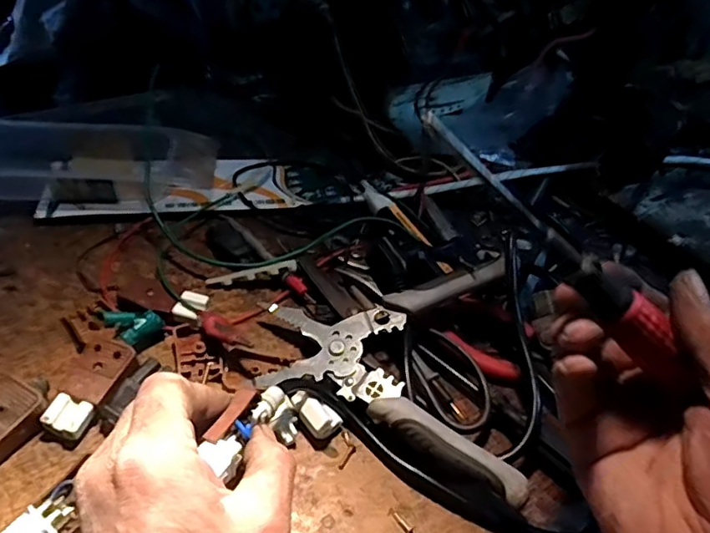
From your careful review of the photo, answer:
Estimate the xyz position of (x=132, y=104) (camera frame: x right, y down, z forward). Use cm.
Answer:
(-23.2, -16.9, 59.7)

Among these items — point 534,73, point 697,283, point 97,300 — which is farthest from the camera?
point 534,73

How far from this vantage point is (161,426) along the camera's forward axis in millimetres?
236

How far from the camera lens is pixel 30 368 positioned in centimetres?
35.9

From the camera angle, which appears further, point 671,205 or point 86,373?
point 671,205

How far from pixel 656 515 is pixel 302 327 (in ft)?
0.745

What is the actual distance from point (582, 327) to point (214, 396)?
0.567 feet

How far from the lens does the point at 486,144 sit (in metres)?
0.560

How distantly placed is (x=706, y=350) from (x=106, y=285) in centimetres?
36.9

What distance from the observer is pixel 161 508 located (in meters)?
0.219

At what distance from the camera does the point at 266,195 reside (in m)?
0.504

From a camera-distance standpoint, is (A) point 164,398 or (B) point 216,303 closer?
(A) point 164,398

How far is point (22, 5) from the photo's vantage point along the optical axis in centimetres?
153.6

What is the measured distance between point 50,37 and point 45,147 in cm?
117.6

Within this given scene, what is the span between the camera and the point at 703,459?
8.59 inches

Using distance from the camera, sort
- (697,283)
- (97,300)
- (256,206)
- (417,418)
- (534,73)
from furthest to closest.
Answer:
1. (534,73)
2. (256,206)
3. (97,300)
4. (417,418)
5. (697,283)

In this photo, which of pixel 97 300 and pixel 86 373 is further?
pixel 97 300

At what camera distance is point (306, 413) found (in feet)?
1.110

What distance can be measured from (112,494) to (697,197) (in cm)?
53.6

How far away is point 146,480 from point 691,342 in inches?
8.68

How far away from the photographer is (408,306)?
0.379 meters

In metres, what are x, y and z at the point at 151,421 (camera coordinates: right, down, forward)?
(-0.085, 0.064, 0.238)

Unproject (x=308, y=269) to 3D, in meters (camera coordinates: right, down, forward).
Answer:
(-0.034, 0.002, 0.425)
